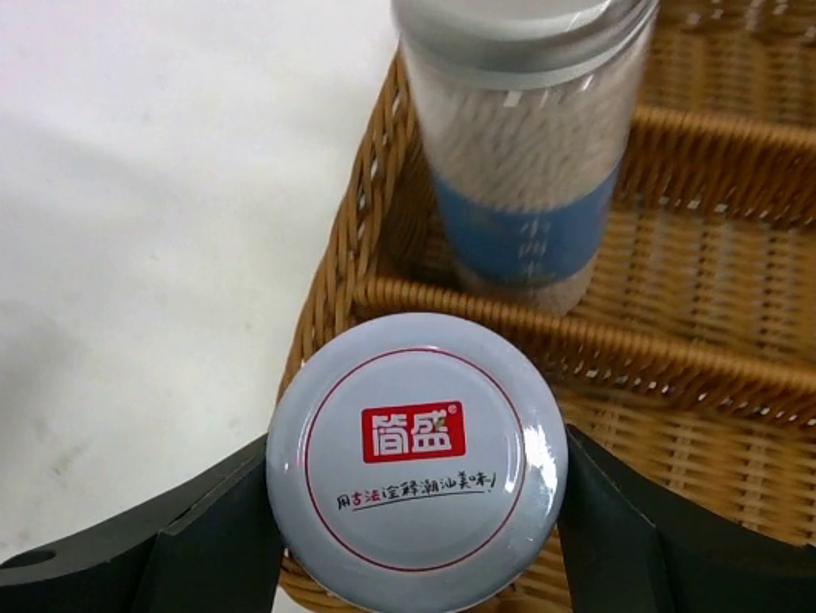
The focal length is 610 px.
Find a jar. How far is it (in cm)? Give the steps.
Location: (418, 445)
Edges: (267, 465), (567, 465)
Apparent span = 567 - 267 = 300 px
Actual span ~ 5.8 cm
Distance = focal length * actual span / apparent span = 610 * 5.8 / 300 = 11.8 cm
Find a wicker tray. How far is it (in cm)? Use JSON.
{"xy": [764, 318], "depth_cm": 24.3}
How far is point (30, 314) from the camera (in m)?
0.303
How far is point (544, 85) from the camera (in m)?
0.124
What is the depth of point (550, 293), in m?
0.222
